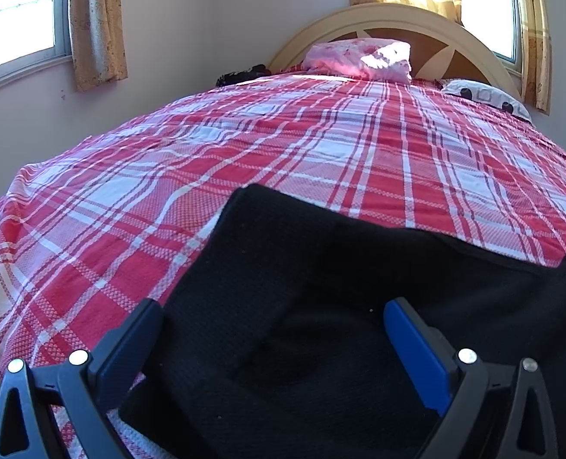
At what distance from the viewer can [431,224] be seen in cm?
17.1

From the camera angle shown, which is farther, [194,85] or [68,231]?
[194,85]

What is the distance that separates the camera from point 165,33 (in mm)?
1220

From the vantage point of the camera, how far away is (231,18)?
4.934ft

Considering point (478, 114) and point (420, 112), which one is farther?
point (478, 114)

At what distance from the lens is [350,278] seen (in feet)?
0.343

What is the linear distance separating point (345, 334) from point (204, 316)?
2.12 inches

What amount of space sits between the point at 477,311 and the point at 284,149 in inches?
9.42

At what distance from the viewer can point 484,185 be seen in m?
0.233

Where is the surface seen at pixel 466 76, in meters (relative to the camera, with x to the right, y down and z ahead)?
(1.235, -1.005, 1.218)

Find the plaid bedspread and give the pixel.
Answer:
[280, 155]

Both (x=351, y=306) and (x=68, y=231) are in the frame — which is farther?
(x=68, y=231)

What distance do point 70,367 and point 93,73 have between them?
137.1 centimetres

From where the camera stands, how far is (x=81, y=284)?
12.6 cm

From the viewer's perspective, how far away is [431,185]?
221 mm

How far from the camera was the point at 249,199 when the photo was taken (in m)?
0.127

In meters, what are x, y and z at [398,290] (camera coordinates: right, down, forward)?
(0.049, 0.026, 0.103)

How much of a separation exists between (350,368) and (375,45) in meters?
1.451

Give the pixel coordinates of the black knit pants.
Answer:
(323, 319)
